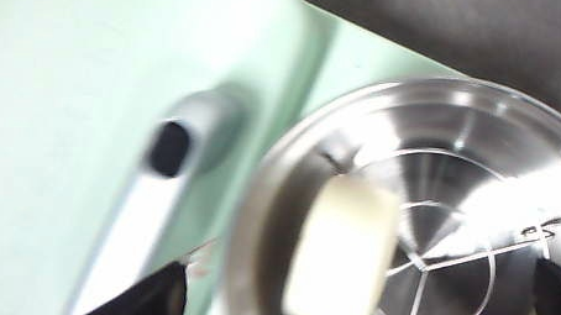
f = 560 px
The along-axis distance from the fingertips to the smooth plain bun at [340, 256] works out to 8 centimeters.
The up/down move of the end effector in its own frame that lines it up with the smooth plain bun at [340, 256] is 4 centimeters down.
